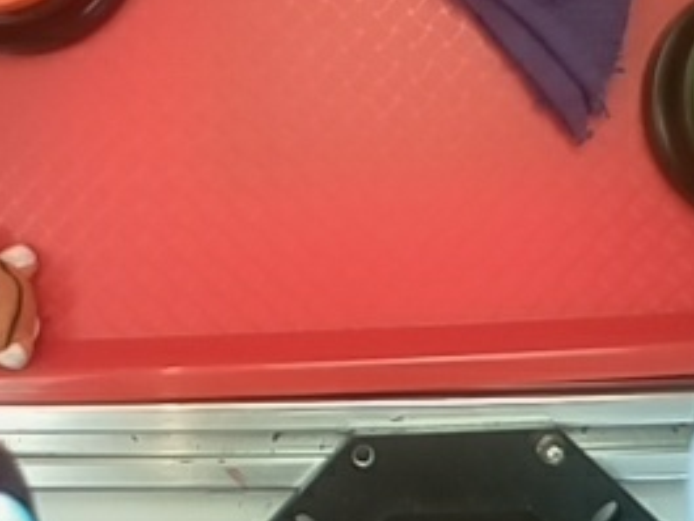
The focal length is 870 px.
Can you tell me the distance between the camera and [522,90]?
296 millimetres

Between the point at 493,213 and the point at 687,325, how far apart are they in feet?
0.254

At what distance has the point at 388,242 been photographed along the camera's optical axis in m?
0.300

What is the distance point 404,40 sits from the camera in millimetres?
296

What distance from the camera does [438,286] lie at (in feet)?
0.987

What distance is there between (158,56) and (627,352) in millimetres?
190

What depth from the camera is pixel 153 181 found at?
30.1 centimetres

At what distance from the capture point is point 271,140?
0.981 feet

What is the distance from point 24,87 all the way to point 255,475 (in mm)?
158

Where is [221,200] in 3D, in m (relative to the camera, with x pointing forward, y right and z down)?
(0.300, -0.044, -0.020)

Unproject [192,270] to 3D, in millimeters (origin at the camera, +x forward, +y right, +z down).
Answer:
(302, -53, 4)

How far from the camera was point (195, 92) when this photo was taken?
29.9 cm

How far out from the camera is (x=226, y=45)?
29.8 cm

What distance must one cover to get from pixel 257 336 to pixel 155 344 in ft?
0.114

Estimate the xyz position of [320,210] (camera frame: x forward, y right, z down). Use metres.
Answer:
(0.300, -0.009, -0.017)

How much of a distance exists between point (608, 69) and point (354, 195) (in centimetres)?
9.7

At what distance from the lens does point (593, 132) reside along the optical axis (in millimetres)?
297

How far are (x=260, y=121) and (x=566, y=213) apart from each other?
0.111m
